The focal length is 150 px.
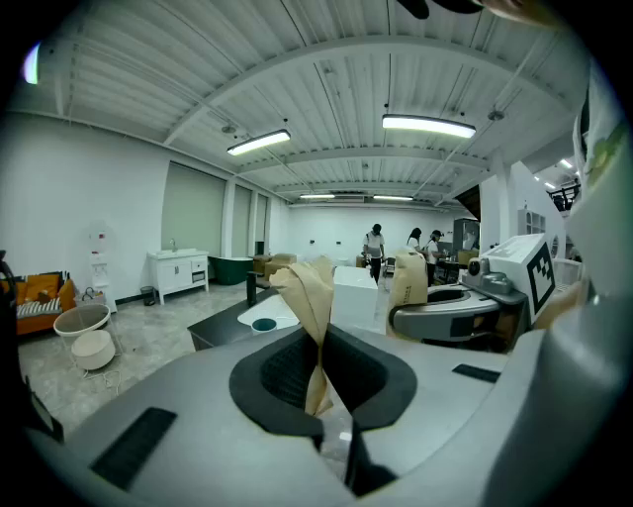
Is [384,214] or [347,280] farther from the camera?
[384,214]

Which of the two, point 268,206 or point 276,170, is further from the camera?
point 268,206

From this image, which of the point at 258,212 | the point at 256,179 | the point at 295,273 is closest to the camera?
the point at 295,273

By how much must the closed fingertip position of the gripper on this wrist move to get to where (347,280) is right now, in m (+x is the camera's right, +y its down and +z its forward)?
(0.484, 0.409, 2.288)

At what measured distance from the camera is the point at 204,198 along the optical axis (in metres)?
3.06

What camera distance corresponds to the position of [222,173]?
3308 millimetres

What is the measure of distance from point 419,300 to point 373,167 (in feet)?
13.91

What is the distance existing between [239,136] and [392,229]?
538.0 centimetres

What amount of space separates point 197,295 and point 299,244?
4071 mm

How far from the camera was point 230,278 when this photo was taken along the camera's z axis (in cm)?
325.9

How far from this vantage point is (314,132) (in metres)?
2.27

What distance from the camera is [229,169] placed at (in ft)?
10.93

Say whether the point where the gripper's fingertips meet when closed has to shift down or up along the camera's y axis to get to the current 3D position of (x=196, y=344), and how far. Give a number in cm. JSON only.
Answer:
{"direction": "down", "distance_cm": 36.8}

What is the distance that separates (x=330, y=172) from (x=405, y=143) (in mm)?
2204

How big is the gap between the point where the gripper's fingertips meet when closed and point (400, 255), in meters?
0.09

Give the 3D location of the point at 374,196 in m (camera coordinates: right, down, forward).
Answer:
(1.917, -1.891, 4.708)

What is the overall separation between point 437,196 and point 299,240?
5504 mm

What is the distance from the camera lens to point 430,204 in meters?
4.75

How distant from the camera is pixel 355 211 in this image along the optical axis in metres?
5.42

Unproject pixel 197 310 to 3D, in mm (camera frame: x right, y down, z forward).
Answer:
(-1960, 947, 1967)

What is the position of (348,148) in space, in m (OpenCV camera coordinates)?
(0.645, -2.170, 2.709)

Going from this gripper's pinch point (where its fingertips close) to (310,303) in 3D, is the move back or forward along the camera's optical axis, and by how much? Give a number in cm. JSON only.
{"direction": "back", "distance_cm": 2.6}

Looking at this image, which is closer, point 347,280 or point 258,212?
point 347,280

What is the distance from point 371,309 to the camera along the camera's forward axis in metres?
2.03

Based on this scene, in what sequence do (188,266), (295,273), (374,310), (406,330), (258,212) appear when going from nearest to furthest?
1. (295,273)
2. (406,330)
3. (374,310)
4. (188,266)
5. (258,212)

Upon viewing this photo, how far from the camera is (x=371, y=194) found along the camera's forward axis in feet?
16.58

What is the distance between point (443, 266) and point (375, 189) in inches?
118.33
